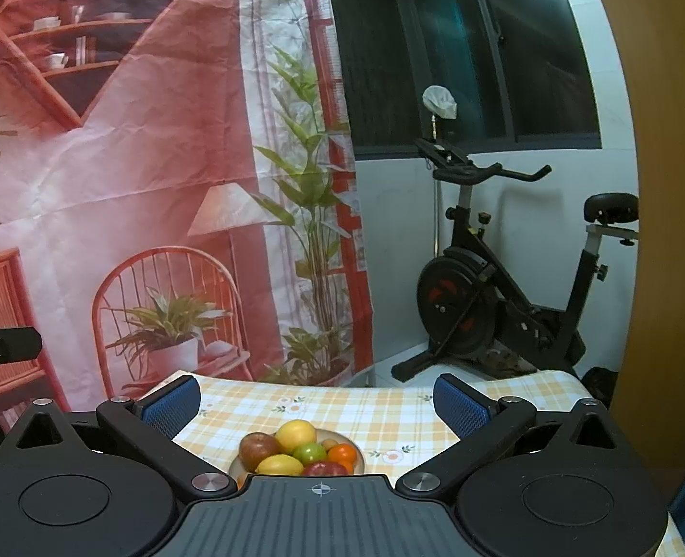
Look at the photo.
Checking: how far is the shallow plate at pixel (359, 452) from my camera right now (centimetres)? 46.8 centimetres.
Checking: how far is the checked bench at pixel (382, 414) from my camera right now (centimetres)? 59.9 centimetres.
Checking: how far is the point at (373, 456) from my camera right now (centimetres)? 48.9 centimetres.
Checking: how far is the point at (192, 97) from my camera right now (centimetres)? 78.5 centimetres.
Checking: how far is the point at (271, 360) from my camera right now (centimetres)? 105.4 centimetres.
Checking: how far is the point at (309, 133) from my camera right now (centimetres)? 105.4 centimetres.
